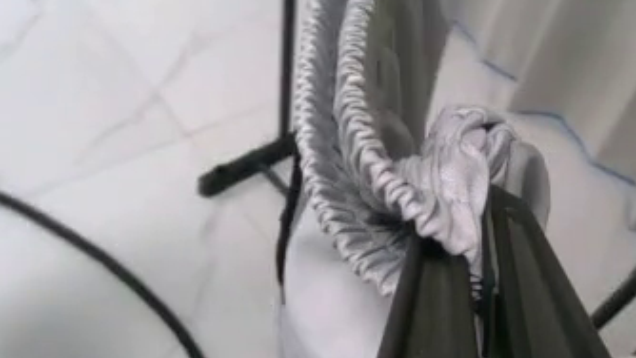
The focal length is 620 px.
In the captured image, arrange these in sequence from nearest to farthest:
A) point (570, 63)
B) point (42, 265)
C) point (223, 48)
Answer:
1. point (42, 265)
2. point (570, 63)
3. point (223, 48)

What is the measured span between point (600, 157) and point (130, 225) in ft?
3.54

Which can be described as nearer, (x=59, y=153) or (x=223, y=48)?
(x=59, y=153)

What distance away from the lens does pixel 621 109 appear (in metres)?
1.34

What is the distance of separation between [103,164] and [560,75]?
3.450ft

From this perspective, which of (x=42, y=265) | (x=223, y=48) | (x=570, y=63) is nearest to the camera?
(x=42, y=265)

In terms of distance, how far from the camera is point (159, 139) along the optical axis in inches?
56.33

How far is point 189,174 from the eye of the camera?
4.523 feet

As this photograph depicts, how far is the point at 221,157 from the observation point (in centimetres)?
141.7

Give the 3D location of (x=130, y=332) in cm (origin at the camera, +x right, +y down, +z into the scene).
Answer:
(-32.5, 27.2, 113.4)

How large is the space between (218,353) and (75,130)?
23.36 inches

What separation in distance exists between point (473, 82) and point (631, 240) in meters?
0.58

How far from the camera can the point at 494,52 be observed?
5.330 ft

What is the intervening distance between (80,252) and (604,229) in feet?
3.63

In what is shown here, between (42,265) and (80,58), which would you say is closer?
(42,265)

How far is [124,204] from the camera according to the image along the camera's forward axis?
1.30m

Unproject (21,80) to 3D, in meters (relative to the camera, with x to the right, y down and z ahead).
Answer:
(-0.630, -0.208, 1.465)

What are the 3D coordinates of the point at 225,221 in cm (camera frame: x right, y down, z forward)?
(-18.4, 9.0, 130.7)

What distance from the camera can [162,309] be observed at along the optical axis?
1.16 metres

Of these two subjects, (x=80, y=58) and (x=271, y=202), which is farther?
(x=80, y=58)

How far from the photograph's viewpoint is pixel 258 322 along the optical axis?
1169 millimetres

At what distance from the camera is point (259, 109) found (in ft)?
4.97

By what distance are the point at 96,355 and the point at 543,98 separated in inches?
45.06
